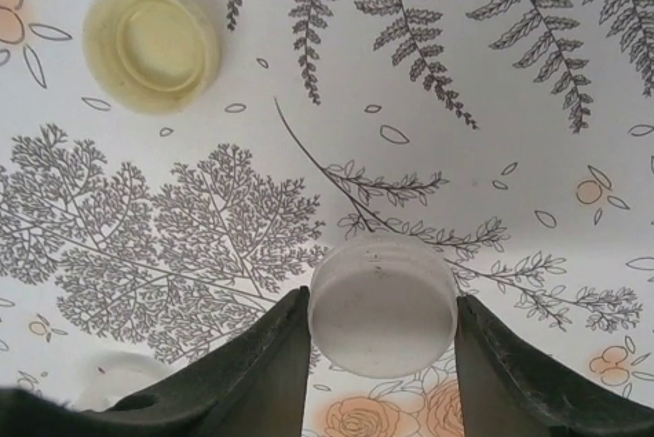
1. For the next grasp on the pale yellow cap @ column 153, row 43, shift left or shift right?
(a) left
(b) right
a
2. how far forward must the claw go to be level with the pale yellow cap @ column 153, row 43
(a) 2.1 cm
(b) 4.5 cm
b
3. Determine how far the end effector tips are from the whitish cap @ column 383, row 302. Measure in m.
0.016 m
